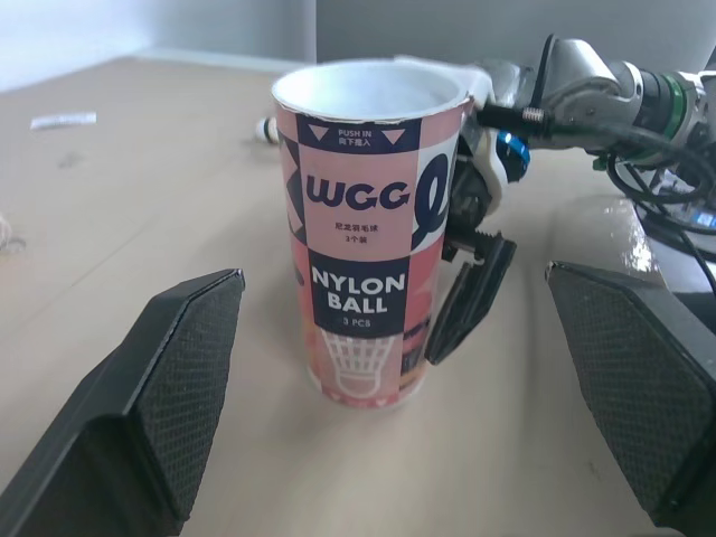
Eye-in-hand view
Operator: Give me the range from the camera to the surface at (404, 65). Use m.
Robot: 0.181 m
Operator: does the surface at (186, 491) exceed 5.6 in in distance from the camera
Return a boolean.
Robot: False
